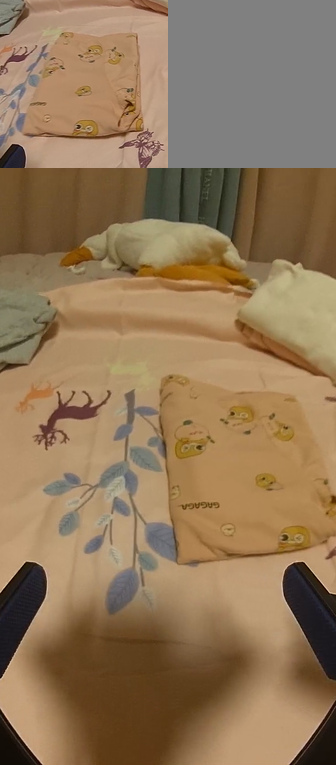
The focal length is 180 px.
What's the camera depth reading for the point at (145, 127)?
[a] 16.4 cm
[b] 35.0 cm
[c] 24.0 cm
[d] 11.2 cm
[c]

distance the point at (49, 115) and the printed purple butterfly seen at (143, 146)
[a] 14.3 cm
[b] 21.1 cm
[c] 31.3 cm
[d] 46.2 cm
[a]

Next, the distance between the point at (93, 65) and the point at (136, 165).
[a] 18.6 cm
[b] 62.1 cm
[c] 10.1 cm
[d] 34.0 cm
[a]

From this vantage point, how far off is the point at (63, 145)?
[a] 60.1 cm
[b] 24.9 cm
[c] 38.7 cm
[b]

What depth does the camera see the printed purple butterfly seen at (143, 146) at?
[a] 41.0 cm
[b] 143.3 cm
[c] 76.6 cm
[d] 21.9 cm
[d]

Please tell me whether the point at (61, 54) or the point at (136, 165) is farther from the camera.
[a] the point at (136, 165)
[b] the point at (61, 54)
[b]

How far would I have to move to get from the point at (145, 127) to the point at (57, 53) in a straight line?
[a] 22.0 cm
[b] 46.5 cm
[a]

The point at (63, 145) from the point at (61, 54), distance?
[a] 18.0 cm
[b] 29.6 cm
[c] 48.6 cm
[a]

